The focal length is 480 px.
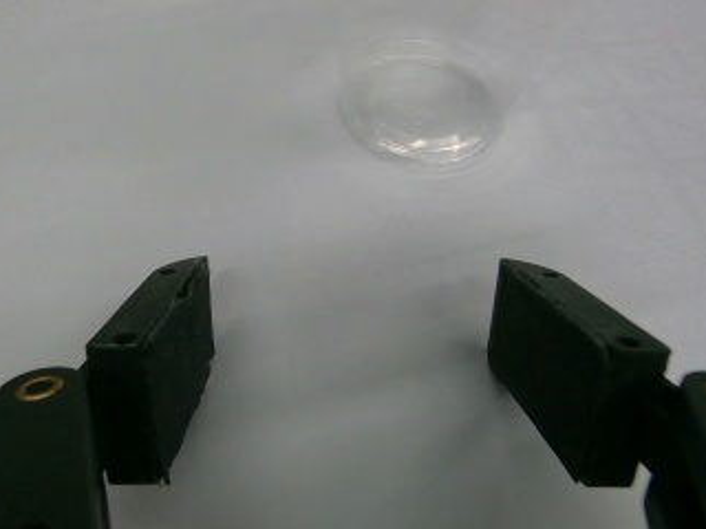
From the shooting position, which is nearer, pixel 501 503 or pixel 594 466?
pixel 594 466

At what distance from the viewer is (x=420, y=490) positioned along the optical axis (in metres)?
0.098

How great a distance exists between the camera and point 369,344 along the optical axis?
112 millimetres

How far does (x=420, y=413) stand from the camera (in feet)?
0.345

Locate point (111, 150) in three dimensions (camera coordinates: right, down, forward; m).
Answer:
(-0.071, -0.033, 0.134)

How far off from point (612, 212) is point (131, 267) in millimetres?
129

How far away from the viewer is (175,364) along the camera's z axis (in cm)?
7.2

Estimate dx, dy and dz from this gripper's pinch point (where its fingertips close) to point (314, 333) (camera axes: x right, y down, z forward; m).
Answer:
(-0.008, 0.009, -0.002)

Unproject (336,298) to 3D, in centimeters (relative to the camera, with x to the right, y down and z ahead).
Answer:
(-0.4, 0.8, 11.7)

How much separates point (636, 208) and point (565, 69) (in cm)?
5.7

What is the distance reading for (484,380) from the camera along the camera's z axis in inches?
4.34

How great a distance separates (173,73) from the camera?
15.3 centimetres

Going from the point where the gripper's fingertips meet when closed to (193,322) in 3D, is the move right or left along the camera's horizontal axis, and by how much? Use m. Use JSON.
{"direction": "left", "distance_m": 0.026}

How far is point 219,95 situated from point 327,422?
0.106m

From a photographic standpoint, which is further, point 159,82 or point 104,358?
point 159,82

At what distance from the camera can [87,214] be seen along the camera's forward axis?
123 millimetres

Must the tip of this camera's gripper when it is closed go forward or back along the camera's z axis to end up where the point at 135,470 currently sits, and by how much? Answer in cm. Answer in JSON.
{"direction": "back", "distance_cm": 4.9}

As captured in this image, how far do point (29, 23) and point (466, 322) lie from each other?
0.181 metres

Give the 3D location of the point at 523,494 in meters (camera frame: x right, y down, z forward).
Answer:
(0.034, 0.046, 0.099)

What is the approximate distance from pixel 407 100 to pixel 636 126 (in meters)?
0.070

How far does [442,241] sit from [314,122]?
5.4 cm

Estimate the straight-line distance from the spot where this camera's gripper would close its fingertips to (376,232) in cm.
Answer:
2.2

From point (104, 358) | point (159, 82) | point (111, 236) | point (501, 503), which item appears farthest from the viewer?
point (159, 82)

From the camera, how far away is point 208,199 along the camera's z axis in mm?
129

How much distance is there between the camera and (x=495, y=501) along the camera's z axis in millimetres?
98

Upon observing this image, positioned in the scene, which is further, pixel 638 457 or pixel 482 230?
pixel 482 230

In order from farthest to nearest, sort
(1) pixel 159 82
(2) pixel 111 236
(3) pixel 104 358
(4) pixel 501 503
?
1. (1) pixel 159 82
2. (2) pixel 111 236
3. (4) pixel 501 503
4. (3) pixel 104 358
